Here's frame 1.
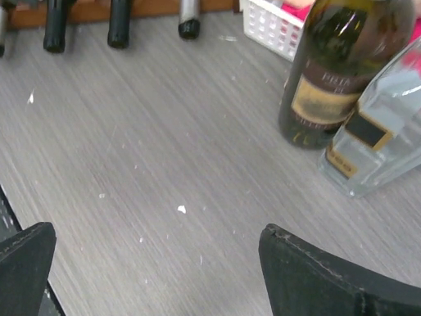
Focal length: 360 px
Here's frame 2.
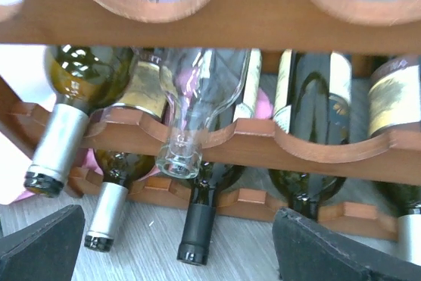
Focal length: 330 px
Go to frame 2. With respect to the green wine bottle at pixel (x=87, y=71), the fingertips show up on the right side of the frame.
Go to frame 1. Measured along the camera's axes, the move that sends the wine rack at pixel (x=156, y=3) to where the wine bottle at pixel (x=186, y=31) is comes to 3.8 centimetres to the right, 5.2 centimetres down and 3.0 centimetres back.
